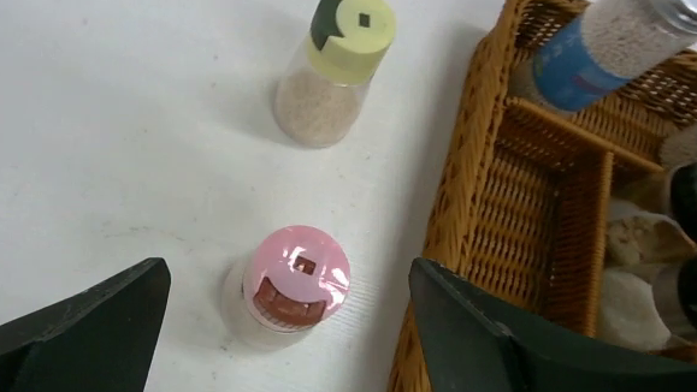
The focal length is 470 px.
Question: hmm, the wicker tray at (456, 199)... left of my hand or right?
[A] left
[B] right
Answer: B

Question: Quick one: lateral offset from the jaws to the yellow-topped shaker at (336, 66)?
[A] right: 0.024 m
[B] left: 0.024 m
Answer: A

Question: After a 0.04 m push forward along its pointing axis, is the end effector still shy of the pink-topped shaker at (297, 283)?
[A] Yes
[B] No
Answer: B

Question: gripper pushed 0.4 m where it points... still short of the yellow-topped shaker at (336, 66)?
[A] Yes
[B] No
Answer: B

Question: gripper pushed 0.06 m where it points... still short of the wicker tray at (456, 199)?
[A] Yes
[B] No
Answer: A

